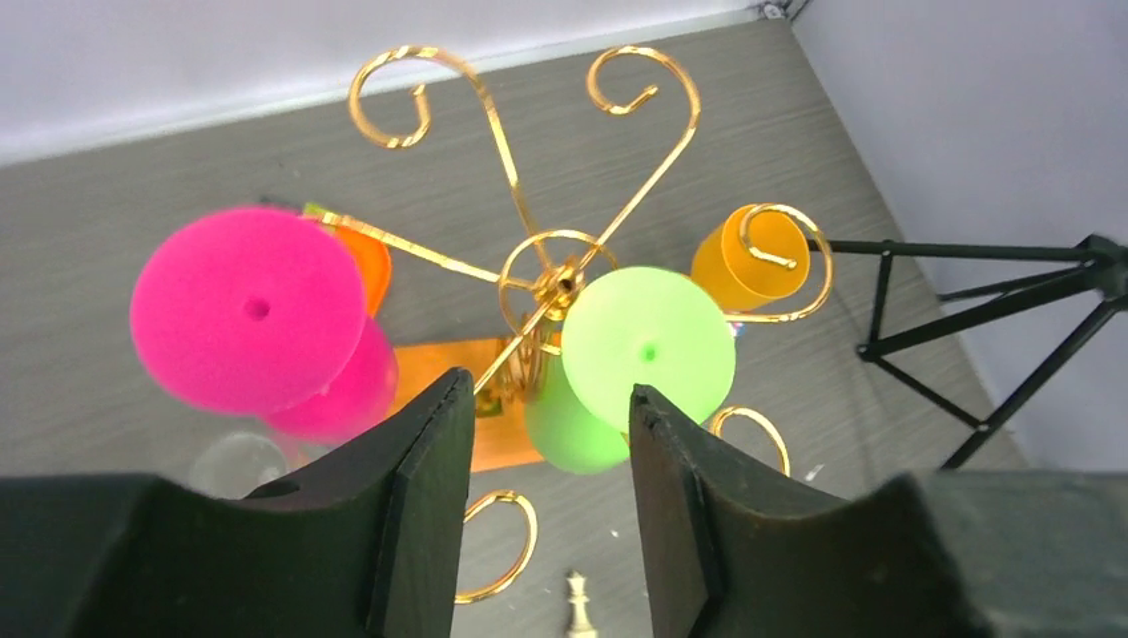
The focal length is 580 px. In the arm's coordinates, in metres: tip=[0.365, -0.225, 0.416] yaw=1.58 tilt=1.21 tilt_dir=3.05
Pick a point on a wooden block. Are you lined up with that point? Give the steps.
Wooden block: pixel (503, 445)
Where the gripper would land, going straight down: (441, 477)
Error right in the image ~ 0.052 m
Error up in the image ~ 0.028 m
Image right, in the arm's axes = (cos(yaw), sin(yaw)) = (cos(1.58), sin(1.58)) = (-0.009, 1.000)
Image up, in the arm's axes = (-sin(yaw), cos(yaw)) = (-1.000, -0.009)
Move = error right * image right + error up * image up = 0.052 * (-0.009, 1.000) + 0.028 * (-1.000, -0.009) = (-0.028, 0.052) m
Goal = tip + move = (0.365, -0.225) + (-0.028, 0.052) = (0.337, -0.173) m
Distance to move = sqrt((-0.028)**2 + 0.052**2) = 0.059 m
Lined up (within 0.02 m)? 0.059 >= 0.02, so no
